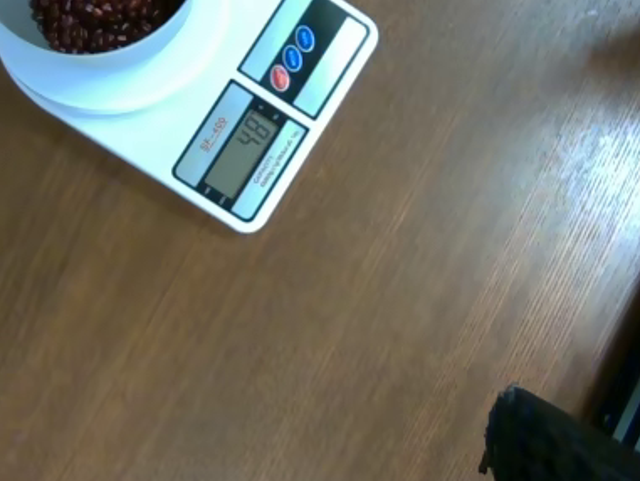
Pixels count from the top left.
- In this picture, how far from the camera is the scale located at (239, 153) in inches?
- 12.5 inches
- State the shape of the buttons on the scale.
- Round
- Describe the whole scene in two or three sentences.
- A white digital kitchen scale sits on a brown wood-grain table at the upper left, with a white bowl of dark reddish-brown beans on it. A rough black object, probably part of the gripper, shows at the lower right, and another dark object is cut off by the right edge. Light reflects off the table on the right.
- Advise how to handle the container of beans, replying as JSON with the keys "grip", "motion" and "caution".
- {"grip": "hold the bowl gently by its rim or sides", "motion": "lift straight up slowly and keep it level", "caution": "avoid tipping it, as the beans could spill"}
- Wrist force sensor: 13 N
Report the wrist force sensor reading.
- 13 N
